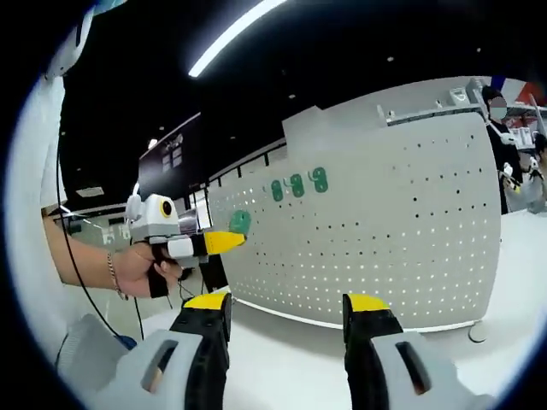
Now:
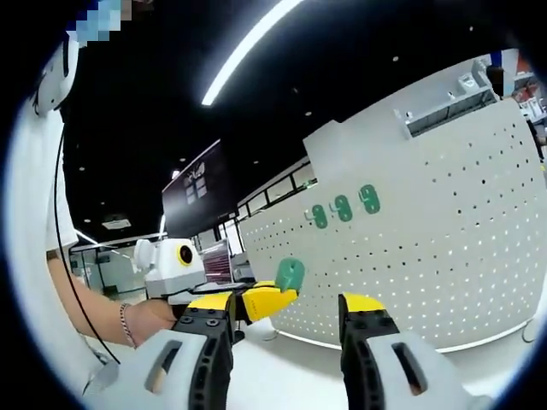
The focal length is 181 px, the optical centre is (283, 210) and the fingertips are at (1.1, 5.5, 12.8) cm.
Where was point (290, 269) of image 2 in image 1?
[240, 218]
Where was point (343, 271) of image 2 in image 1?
[295, 241]
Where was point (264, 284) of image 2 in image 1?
[221, 230]
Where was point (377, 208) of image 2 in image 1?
[325, 188]
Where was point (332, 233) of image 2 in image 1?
[286, 206]
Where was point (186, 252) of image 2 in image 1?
[167, 206]
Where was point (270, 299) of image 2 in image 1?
[224, 239]
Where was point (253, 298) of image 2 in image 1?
[211, 236]
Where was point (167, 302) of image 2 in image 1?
[149, 243]
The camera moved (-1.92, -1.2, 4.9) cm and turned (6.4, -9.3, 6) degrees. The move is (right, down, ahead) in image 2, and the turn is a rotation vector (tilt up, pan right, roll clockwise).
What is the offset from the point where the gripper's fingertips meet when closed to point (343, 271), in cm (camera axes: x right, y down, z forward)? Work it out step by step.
Same point in image 1: (295, 241)
Lens distortion: too large to triangulate
Depth ≈ 30.2 cm
Right of the camera ≈ 10.7 cm
Down from the camera ≈ 11.0 cm
From the fingertips = (right, down, depth) - fingertips = (10.7, 11.0, 30.2) - (1.1, 5.5, 12.8) = (9.6, 5.5, 17.4) cm
If I closed now, would that point be between the fingertips? no
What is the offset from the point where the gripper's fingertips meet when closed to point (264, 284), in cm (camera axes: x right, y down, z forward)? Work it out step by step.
Same point in image 1: (221, 230)
Lens distortion: too large to triangulate
Depth ≈ 17.9 cm
Right of the camera ≈ -2.0 cm
Down from the camera ≈ 7.9 cm
From the fingertips = (right, down, depth) - fingertips = (-2.0, 7.9, 17.9) - (1.1, 5.5, 12.8) = (-3.1, 2.4, 5.1) cm
If I closed now, would that point be between the fingertips? no
